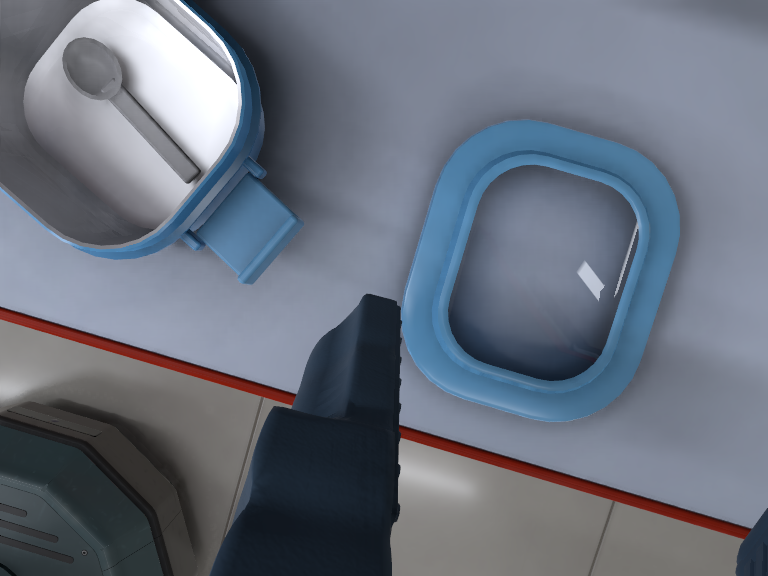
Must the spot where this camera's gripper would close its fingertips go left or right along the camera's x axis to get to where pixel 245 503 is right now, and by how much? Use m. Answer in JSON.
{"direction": "left", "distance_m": 0.019}

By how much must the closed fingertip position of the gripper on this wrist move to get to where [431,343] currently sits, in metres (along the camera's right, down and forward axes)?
(0.016, 0.001, 0.057)

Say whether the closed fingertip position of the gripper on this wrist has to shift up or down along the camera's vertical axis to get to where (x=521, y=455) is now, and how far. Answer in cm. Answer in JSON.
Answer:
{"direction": "down", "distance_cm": 4.3}

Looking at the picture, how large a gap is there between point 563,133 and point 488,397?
0.092 m

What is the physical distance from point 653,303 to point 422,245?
0.080 meters

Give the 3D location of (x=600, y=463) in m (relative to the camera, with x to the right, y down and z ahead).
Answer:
(0.078, 0.064, 0.219)

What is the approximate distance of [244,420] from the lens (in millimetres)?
1006

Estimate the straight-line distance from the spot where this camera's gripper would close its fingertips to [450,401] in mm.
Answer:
77

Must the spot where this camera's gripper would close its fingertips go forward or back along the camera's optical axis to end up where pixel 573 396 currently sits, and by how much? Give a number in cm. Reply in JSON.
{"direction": "forward", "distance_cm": 5.7}

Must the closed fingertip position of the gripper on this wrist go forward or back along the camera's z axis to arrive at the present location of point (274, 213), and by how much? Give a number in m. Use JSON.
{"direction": "forward", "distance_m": 0.035}

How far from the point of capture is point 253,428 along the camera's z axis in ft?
3.303

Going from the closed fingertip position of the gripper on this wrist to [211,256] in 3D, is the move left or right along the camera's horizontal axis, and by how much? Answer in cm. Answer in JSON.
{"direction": "left", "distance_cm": 6.3}

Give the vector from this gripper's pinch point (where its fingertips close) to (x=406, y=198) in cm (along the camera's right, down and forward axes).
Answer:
(0.8, -4.9, 6.5)

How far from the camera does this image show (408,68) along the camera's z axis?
0.693 feet

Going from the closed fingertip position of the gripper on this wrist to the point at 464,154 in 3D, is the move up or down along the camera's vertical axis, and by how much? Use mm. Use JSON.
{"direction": "up", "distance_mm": 62}

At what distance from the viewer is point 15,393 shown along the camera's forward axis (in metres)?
1.016

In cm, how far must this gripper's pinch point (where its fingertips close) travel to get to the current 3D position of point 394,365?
3.5

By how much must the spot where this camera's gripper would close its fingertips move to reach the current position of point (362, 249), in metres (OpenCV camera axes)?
(-0.008, -0.031, 0.067)

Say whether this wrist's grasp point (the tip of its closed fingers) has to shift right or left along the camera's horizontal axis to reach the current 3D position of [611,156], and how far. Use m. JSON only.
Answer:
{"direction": "right", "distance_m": 0.075}

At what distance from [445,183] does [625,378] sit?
0.295ft
